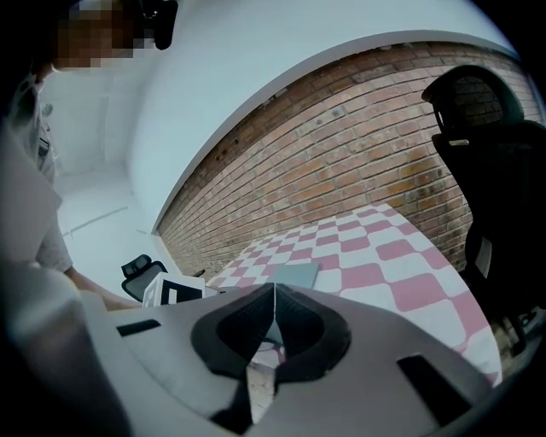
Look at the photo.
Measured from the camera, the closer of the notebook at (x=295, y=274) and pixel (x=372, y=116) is the notebook at (x=295, y=274).
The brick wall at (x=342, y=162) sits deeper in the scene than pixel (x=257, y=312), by 444 mm.
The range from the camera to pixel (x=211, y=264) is 1346 mm.
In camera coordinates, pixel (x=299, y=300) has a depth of 72 mm.
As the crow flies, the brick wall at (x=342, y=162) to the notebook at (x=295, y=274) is 512 mm.
